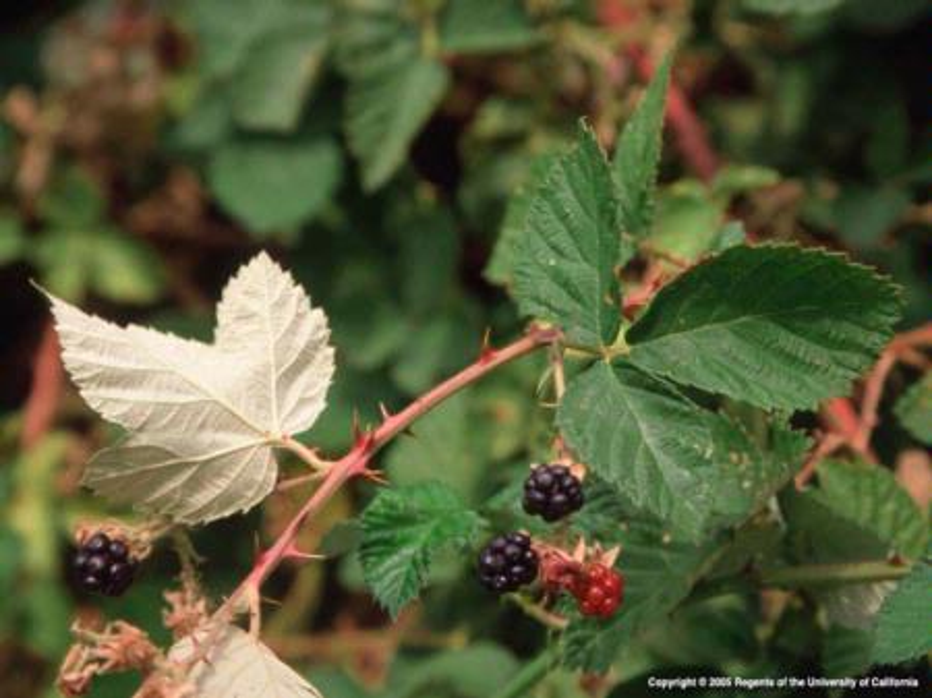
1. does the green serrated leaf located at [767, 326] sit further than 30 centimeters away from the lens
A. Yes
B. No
A. Yes
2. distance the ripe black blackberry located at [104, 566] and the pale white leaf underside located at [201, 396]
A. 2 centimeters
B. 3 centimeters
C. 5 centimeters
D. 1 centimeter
C. 5 centimeters
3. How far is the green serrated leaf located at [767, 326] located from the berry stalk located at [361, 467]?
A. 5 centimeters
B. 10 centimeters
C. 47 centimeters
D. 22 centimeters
B. 10 centimeters
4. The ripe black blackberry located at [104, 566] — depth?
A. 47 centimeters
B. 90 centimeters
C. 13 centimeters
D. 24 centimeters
A. 47 centimeters
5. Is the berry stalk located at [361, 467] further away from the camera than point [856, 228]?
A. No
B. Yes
A. No
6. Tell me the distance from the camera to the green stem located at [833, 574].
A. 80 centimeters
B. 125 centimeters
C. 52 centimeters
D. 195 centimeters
C. 52 centimeters
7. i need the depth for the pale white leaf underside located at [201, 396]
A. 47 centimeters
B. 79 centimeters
A. 47 centimeters
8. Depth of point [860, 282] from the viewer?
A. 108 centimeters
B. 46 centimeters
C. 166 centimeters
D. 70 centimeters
B. 46 centimeters
